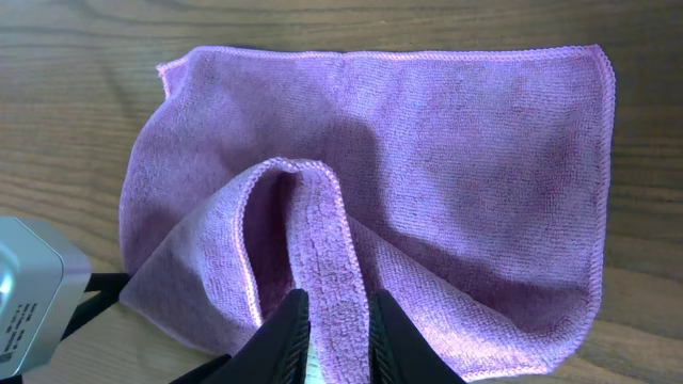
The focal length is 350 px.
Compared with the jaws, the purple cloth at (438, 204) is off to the right.
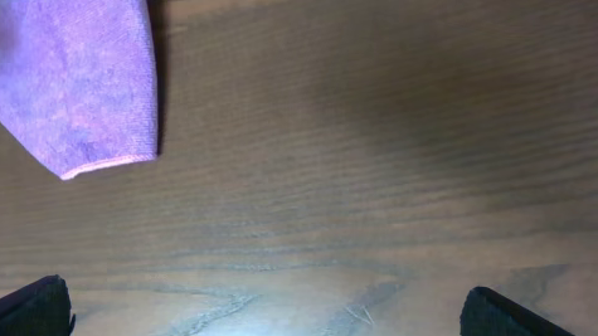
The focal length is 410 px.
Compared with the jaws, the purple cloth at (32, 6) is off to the left.
